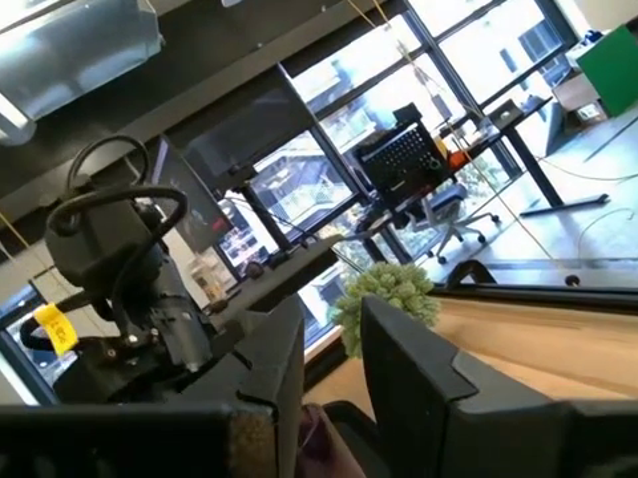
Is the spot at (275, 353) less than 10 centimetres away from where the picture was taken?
yep
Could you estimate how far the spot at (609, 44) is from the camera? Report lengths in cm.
397
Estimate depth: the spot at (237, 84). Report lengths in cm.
347
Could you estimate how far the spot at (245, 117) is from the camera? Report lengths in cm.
359
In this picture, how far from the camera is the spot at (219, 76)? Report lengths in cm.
344
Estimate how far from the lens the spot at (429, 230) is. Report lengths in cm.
362
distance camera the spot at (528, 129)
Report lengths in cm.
395
